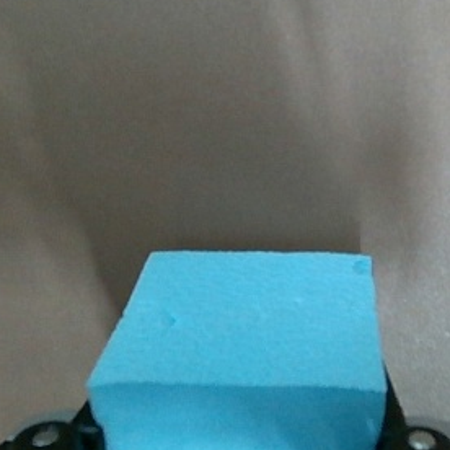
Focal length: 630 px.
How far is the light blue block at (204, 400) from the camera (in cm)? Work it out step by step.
Real size ≈ 5.4 cm
Edge pixels: (92, 400), (383, 400)
Size in pixels = 383 - 92 = 291 px
Distance = focal length × real size / size in pixels = 630 × 5.4 / 291 = 11.7 cm
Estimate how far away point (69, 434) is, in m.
0.12
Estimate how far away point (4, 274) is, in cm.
18.0
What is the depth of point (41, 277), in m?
0.18
